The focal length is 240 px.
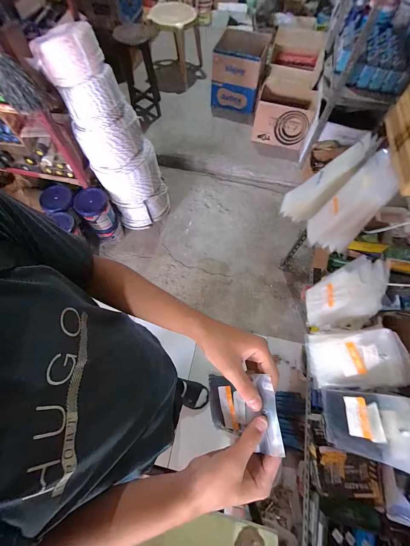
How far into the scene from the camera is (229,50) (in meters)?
1.854

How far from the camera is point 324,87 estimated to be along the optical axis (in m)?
1.870

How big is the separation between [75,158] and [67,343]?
137.0 centimetres

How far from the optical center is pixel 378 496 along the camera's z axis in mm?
684

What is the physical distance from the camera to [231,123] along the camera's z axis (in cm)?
222.2

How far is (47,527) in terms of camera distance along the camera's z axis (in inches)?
8.17

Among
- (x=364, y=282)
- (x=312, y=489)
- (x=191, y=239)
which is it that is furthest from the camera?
(x=191, y=239)

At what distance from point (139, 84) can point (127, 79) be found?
0.331 ft

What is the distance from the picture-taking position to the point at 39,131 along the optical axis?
115.4cm

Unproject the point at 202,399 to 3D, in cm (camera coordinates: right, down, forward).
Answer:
(-1.2, 65.3, 124.3)

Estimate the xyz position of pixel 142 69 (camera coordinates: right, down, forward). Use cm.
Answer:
(-57.2, -187.8, 222.7)

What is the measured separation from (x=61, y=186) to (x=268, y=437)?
5.262ft

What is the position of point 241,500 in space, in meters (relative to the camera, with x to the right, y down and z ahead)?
(0.043, 0.270, 0.286)

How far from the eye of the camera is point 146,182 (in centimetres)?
139.6

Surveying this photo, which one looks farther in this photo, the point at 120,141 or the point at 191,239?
the point at 191,239

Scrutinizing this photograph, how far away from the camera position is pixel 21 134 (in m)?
1.184

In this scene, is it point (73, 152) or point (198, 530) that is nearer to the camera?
point (198, 530)

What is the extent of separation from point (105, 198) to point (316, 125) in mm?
1553

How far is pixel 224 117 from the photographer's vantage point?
2209 mm

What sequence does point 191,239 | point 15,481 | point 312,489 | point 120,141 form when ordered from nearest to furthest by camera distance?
point 15,481
point 312,489
point 120,141
point 191,239

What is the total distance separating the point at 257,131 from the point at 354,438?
2109 mm

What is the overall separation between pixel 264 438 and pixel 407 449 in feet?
0.761

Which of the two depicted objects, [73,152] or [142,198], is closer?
[73,152]
